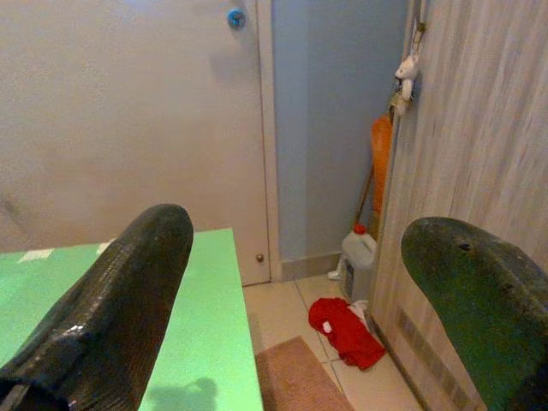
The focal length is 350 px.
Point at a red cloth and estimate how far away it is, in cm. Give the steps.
Location: (356, 346)
Endpoints: (317, 301), (374, 363)
Span in pixels = sqrt((374 - 317)^2 + (363 - 301)^2) = 84 px
True span ≈ 24.1 cm
Depth = focal length * true span / span in pixels = 350 * 24.1 / 84 = 100.4 cm
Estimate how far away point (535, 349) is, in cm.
6.1
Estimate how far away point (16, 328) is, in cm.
46.2
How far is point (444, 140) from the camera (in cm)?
62.1
